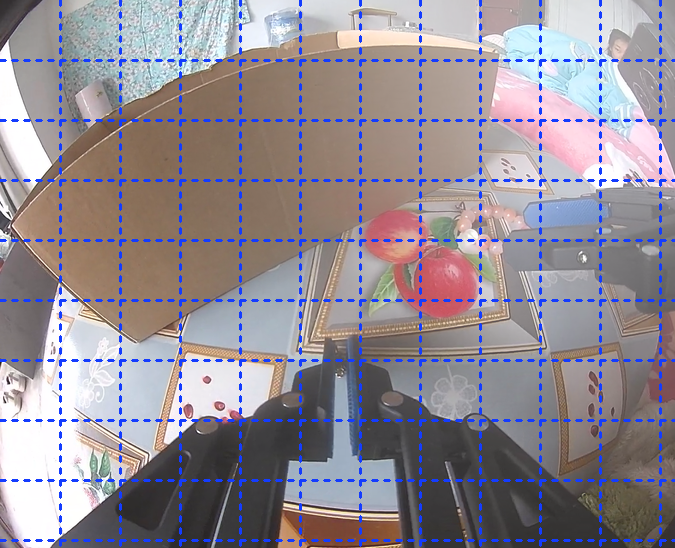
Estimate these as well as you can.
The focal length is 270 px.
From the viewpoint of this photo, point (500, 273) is 14 cm away.
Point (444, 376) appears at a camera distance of 11 cm.
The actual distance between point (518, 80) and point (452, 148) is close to 50 cm.
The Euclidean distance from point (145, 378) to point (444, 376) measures 17 cm.
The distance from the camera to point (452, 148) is 16 cm.
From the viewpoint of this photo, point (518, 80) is 38 cm away.
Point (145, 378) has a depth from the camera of 12 cm.
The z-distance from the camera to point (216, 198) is 11 cm.
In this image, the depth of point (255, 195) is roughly 12 cm.
